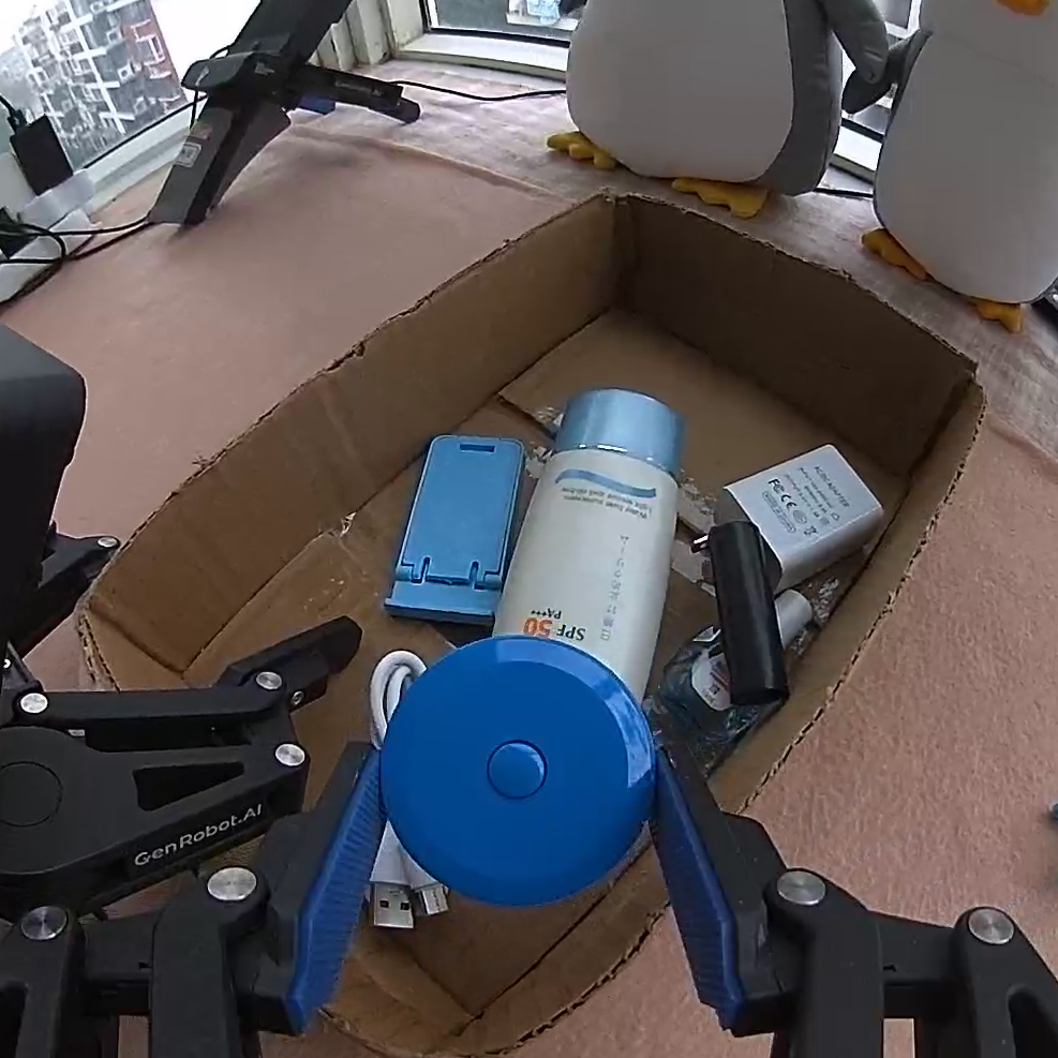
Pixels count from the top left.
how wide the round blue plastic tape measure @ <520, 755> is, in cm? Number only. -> 4.7
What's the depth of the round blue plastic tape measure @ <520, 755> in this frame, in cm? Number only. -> 10.7
